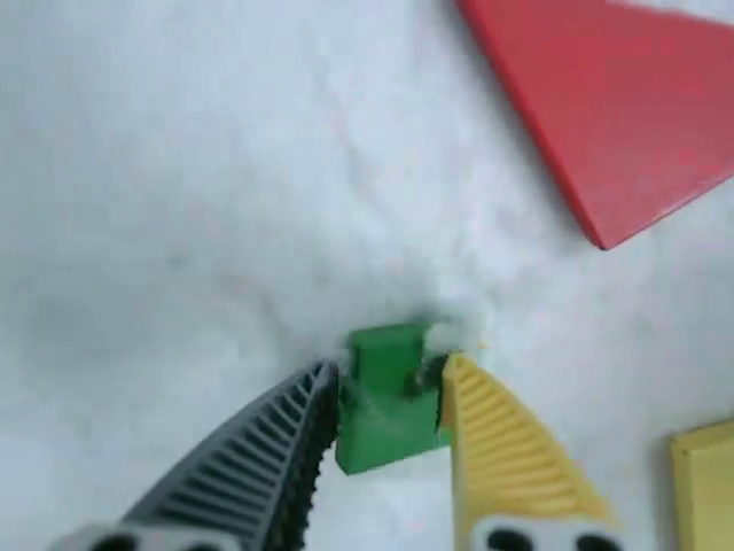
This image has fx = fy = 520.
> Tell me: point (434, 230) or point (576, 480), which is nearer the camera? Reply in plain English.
The closer one is point (576, 480).
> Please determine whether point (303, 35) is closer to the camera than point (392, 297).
yes
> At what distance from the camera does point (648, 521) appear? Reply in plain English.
Point (648, 521) sits about 6.4 in away.
